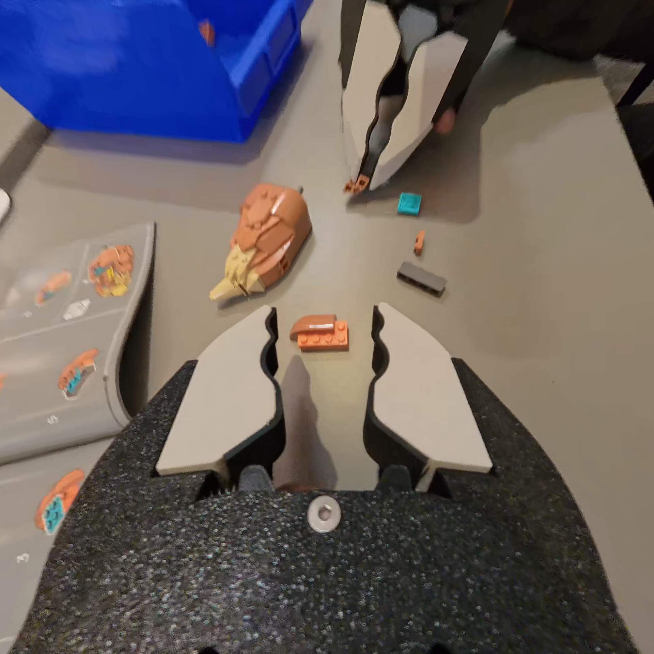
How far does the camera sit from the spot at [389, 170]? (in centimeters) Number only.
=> 20.4
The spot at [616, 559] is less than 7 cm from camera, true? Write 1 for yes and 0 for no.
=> 0
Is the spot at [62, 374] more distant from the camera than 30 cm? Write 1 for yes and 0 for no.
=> 0
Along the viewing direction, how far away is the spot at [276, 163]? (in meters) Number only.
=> 0.255
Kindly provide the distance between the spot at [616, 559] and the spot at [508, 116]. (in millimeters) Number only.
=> 312
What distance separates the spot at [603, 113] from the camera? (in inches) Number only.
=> 8.9
